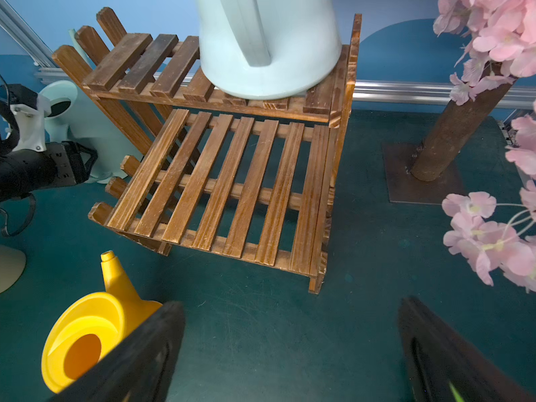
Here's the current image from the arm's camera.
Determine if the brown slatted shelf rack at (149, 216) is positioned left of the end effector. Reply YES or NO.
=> YES.
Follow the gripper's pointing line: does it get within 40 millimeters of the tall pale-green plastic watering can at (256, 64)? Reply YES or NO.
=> NO.
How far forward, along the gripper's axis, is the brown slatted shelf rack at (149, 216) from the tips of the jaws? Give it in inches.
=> About 7.7 inches.
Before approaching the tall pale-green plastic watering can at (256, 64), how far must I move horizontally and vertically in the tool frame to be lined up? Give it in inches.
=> 1.0 inches left, 3.6 inches up.
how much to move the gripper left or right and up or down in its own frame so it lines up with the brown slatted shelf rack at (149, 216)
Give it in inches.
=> 7.2 inches left, 3.1 inches down.
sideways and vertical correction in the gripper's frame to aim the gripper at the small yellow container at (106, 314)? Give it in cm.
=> 22.4 centimeters left, 17.0 centimeters down.
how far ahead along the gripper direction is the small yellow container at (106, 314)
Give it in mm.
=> About 125 millimeters.
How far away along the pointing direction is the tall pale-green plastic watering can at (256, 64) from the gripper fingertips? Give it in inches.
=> About 5.6 inches.
